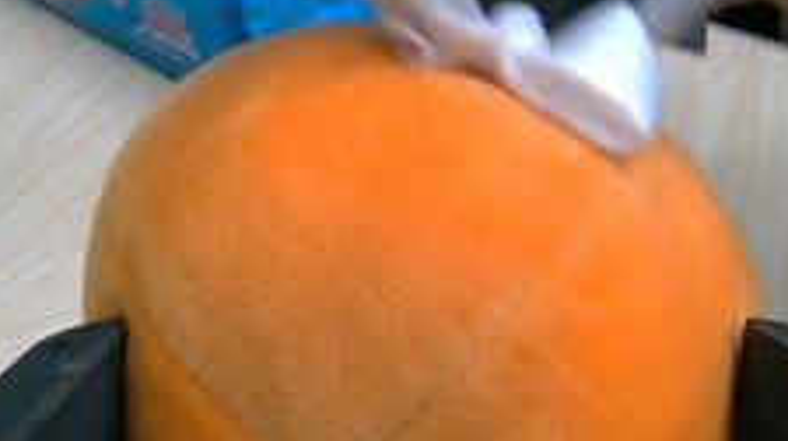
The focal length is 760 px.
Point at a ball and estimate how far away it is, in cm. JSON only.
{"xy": [415, 414], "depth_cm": 7.3}
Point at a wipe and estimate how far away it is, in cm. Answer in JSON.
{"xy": [572, 54], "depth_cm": 9.7}
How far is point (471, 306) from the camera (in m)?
0.09
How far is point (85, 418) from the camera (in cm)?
7.6
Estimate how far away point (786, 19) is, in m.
0.19
